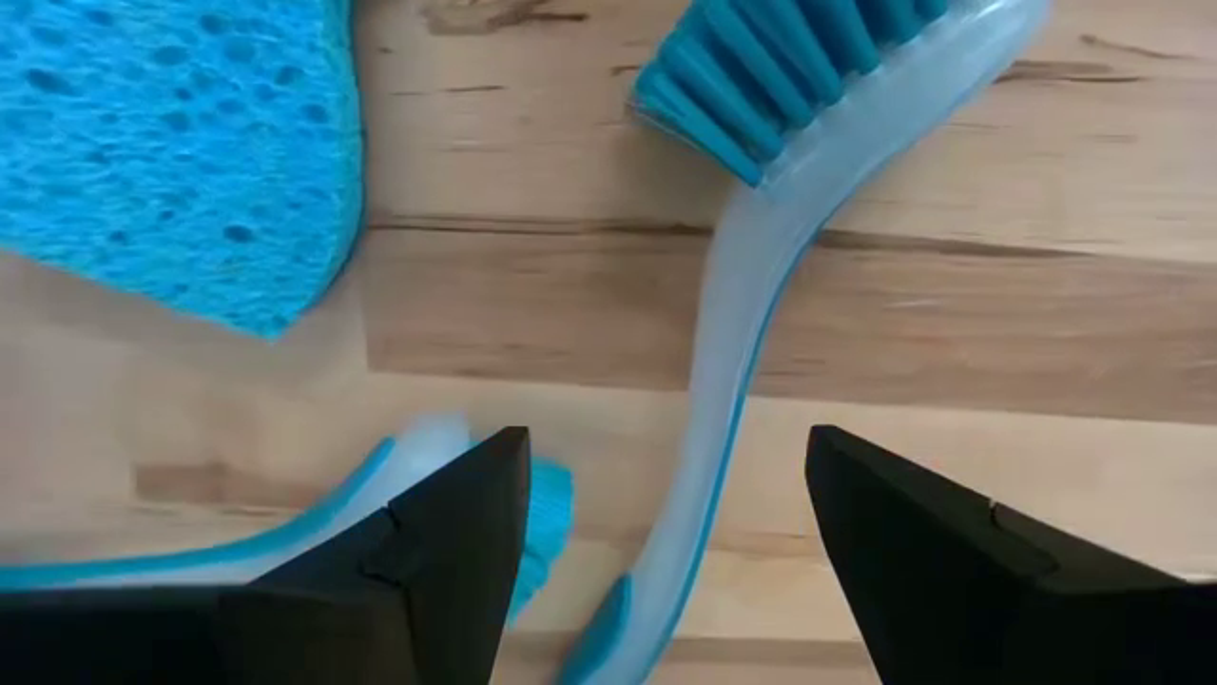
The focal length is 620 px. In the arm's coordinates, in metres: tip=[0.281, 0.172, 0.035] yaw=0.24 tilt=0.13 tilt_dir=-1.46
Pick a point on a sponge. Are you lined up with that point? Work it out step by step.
Sponge: pixel (181, 143)
Where the gripper would land: (668, 333)
Offset right in the picture ≈ -0.090 m
Offset up in the picture ≈ 0.047 m
Picture right, in the arm's axes = (cos(yaw), sin(yaw)) = (cos(0.24), sin(0.24)) = (0.971, 0.238)
Picture up, in the arm's axes = (-sin(yaw), cos(yaw)) = (-0.238, 0.971)
Move = offset right * picture right + offset up * picture up = -0.090 * (0.971, 0.238) + 0.047 * (-0.238, 0.971) = (-0.099, 0.024) m
Goal = tip + move = (0.281, 0.172) + (-0.099, 0.024) = (0.182, 0.196) m
Length of the move = sqrt((-0.099)^2 + 0.024^2) = 0.102 m
Lined up (within 0.02 m)? 0.102 >= 0.02, so no
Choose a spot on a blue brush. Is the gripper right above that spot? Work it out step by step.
Blue brush: pixel (761, 288)
Where the gripper would land: (668, 333)
Offset right in the picture ≈ 0.020 m
Offset up in the picture ≈ 0.014 m
Picture right, in the arm's axes = (cos(yaw), sin(yaw)) = (cos(0.24), sin(0.24)) = (0.971, 0.238)
Picture up, in the arm's axes = (-sin(yaw), cos(yaw)) = (-0.238, 0.971)
Move = offset right * picture right + offset up * picture up = 0.020 * (0.971, 0.238) + 0.014 * (-0.238, 0.971) = (0.016, 0.018) m
Goal = tip + move = (0.281, 0.172) + (0.016, 0.018) = (0.297, 0.190) m
Length of the move = sqrt(0.016^2 + 0.018^2) = 0.024 m
Lined up (within 0.02 m)? 0.024 >= 0.02, so no
